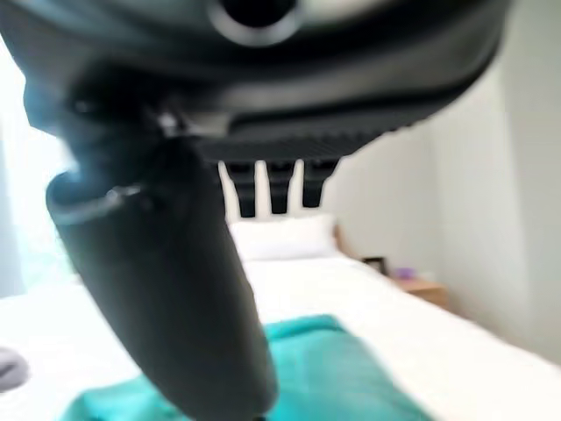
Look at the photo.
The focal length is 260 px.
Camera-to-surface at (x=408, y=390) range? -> about 27.1 cm
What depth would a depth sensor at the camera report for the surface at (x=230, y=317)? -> about 8.3 cm
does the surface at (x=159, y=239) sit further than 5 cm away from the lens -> yes
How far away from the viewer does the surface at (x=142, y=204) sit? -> about 7.0 cm
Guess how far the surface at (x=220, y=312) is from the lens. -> about 8.1 cm
